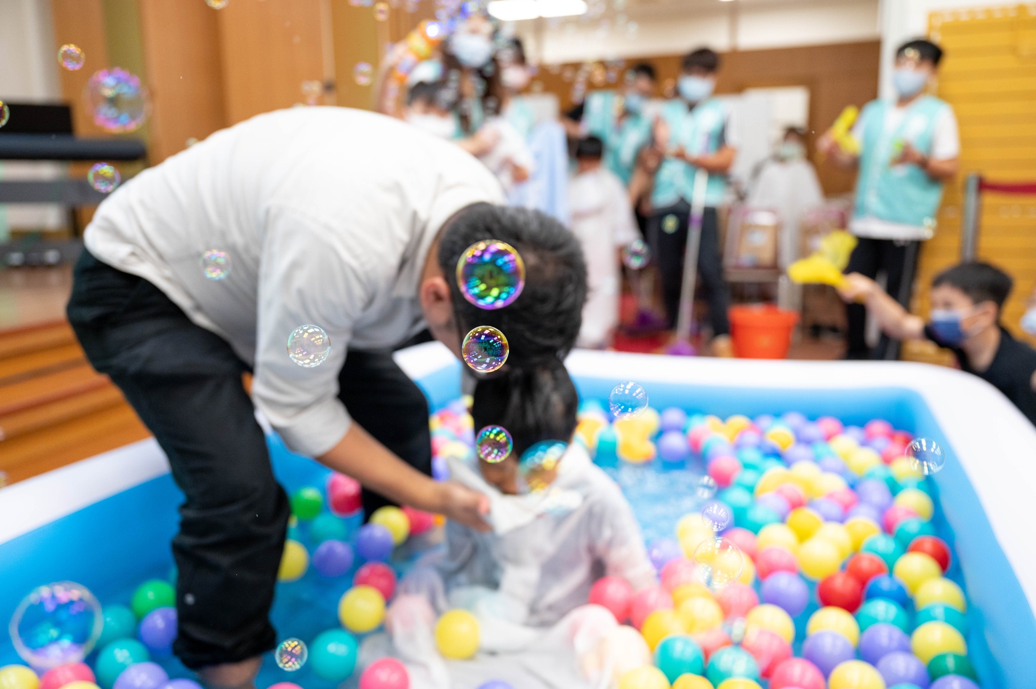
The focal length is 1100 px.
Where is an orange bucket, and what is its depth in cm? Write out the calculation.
Location: (762, 331)
Edge pixels: (730, 331), (790, 331)
Apparent size = 790 - 730 = 60 px
True size ≈ 25.0 cm
Depth = focal length · true size / apparent size = 1100 · 25.0 / 60 = 458.3 cm
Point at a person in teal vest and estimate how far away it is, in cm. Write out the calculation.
Location: (895, 182)
Edge pixels: (867, 356), (920, 39)
Apparent size = √((920 - 867)² + (356 - 39)²) = 321 px
True size ≈ 131.9 cm
Depth = focal length · true size / apparent size = 1100 · 131.9 / 321 = 452.0 cm
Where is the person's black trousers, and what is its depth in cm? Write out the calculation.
Location: (223, 449)
Edge pixels: (86, 251), (275, 639)
Apparent size = √((275 - 86)² + (639 - 251)²) = 432 px
True size ≈ 89.3 cm
Depth = focal length · true size / apparent size = 1100 · 89.3 / 432 = 227.4 cm
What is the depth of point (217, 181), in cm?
225.0
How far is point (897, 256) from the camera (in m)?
4.556
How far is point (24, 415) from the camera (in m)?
3.699
